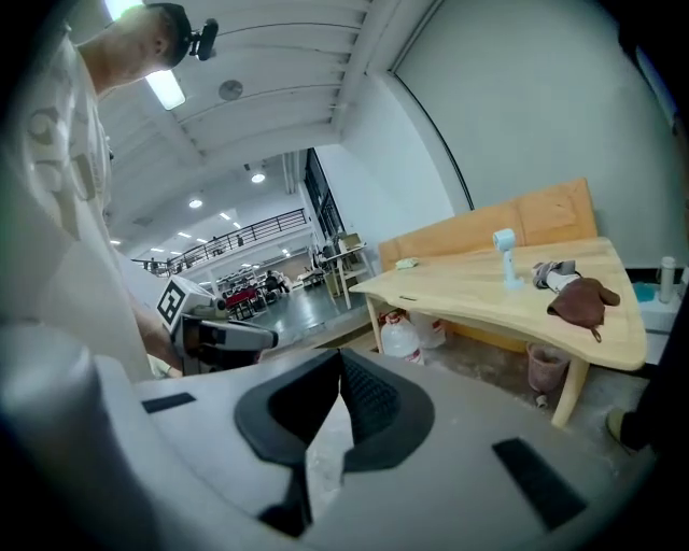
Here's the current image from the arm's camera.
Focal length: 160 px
what is the distance from camera to the surface at x=369, y=226 minus the distance to the surface at x=443, y=326
No need to be exact. Spell it out. Answer: one thousand one hundred forty-four millimetres
How much farther off is the surface at x=411, y=269 than the surface at x=492, y=273? No need to be exact. Spell it out. Answer: six hundred thirty-seven millimetres
Need depth of the surface at x=463, y=149 from the camera. No need to be exact. Spell it out. Answer: nine hundred twenty-five millimetres
